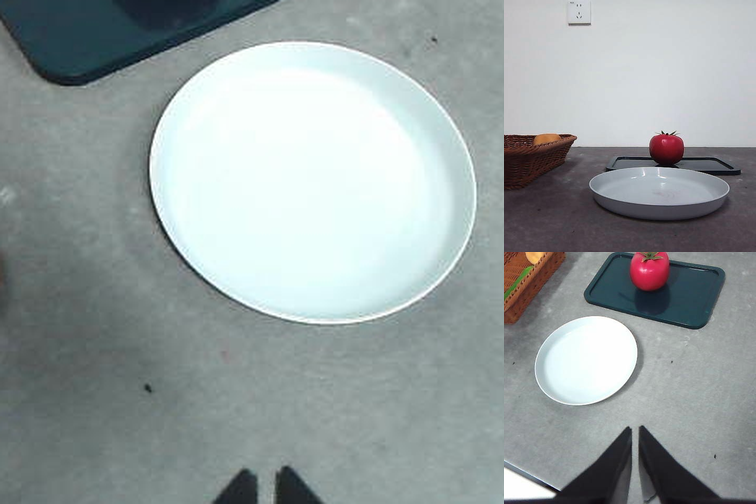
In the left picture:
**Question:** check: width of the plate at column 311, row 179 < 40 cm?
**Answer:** Yes

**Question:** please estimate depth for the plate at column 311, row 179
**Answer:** About 43.2 cm

